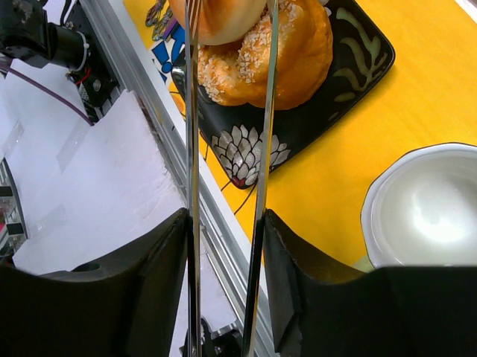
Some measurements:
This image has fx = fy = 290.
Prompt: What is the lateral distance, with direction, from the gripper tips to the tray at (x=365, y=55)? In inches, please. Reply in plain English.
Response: The left-right offset of the tray at (x=365, y=55) with respect to the end effector is 4.4 inches right.

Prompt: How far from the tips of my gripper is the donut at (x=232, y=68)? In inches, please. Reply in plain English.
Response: Measured from the fingertips, the donut at (x=232, y=68) is 5.5 inches away.

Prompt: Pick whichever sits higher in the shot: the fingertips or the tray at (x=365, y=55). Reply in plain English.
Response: In the shot, the tray at (x=365, y=55) appears higher than the fingertips.

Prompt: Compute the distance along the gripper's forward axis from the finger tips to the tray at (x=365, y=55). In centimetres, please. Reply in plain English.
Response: The tray at (x=365, y=55) lies ahead of the gripper tips, along the gripper axis, by 15.4 centimetres.

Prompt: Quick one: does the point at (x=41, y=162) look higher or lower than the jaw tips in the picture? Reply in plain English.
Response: The point at (x=41, y=162) is higher in the picture.

